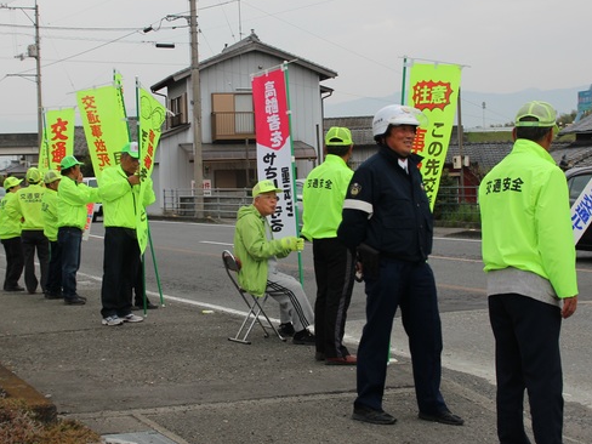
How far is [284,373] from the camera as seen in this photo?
7.78 metres

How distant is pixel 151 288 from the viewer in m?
15.3

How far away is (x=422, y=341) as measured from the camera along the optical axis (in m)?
6.22

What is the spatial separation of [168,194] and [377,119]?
43.9 meters

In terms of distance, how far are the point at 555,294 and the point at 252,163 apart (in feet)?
148

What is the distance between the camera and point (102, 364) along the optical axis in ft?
26.7

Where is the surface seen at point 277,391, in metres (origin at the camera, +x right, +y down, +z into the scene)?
(-0.14, 1.27, 7.10)

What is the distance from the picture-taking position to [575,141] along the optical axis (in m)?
42.0

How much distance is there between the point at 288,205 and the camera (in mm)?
9692

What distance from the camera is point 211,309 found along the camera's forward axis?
472 inches

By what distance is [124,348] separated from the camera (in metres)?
8.90

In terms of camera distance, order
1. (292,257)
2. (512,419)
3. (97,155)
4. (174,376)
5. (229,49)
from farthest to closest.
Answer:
(229,49) → (292,257) → (97,155) → (174,376) → (512,419)

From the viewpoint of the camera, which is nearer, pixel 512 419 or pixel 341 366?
pixel 512 419

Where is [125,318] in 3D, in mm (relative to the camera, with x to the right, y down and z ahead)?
(-1885, 1067, 10489)

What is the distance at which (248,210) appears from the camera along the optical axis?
918 cm

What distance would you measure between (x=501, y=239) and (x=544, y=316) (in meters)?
0.46

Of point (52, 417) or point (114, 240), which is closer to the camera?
point (52, 417)

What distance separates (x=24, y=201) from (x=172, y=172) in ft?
120

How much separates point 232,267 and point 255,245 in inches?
17.9

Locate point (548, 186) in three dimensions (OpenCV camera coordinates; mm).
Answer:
(1307, -185, 4881)

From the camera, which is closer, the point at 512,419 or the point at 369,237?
the point at 512,419

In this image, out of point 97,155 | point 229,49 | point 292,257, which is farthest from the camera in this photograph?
point 229,49

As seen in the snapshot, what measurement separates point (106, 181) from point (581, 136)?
112ft
